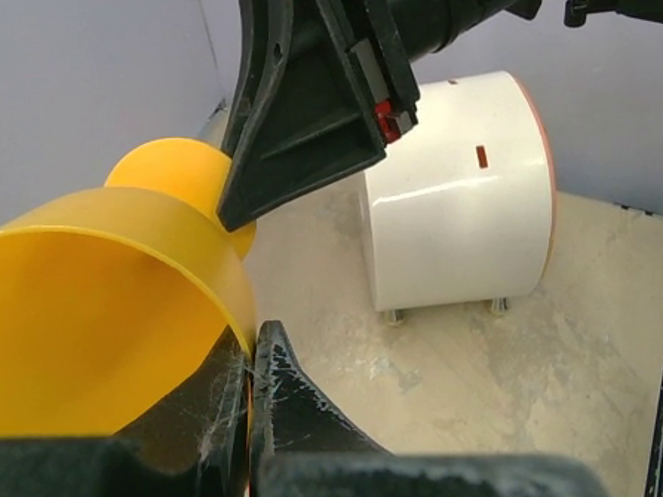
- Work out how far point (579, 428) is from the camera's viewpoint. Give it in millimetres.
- 624 mm
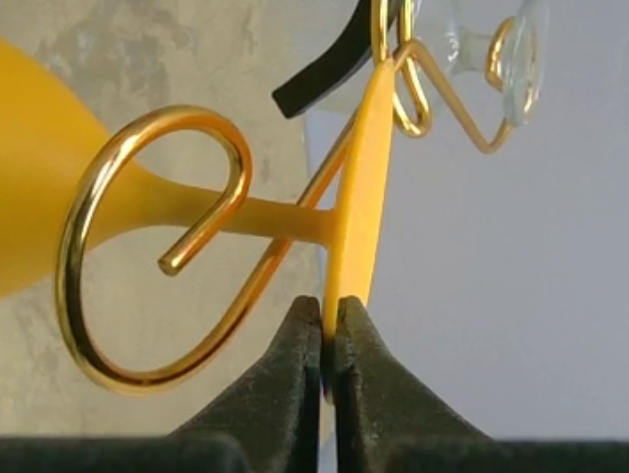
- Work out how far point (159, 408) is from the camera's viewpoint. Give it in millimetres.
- 581 mm
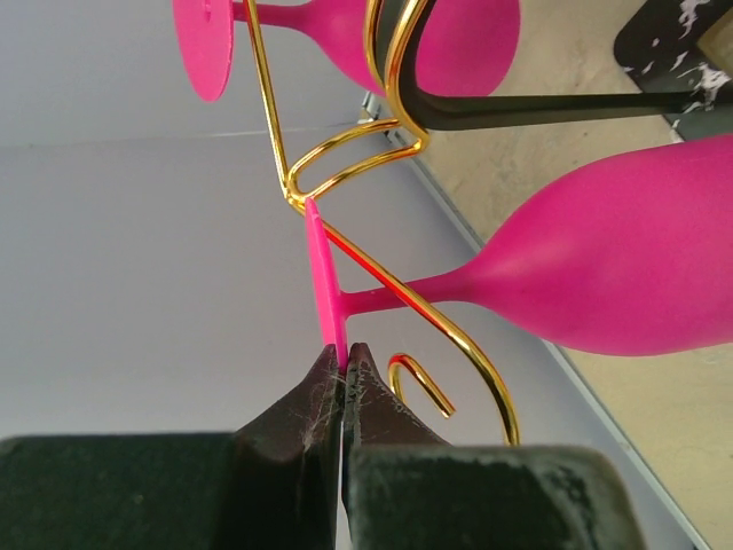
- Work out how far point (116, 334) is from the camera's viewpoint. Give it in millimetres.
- 378 mm
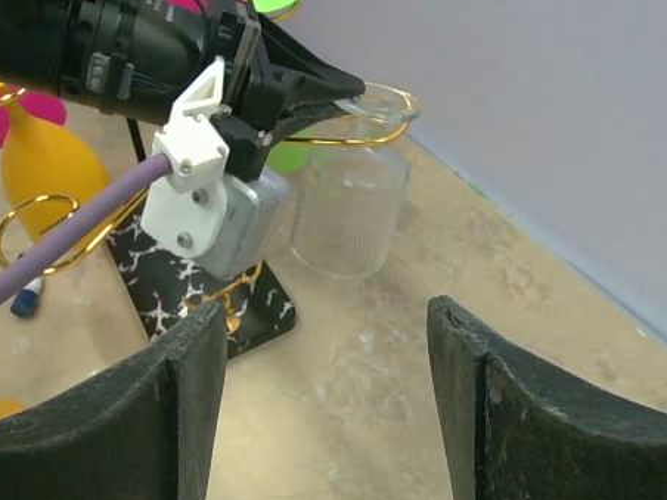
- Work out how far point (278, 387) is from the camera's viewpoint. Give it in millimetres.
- 548 mm
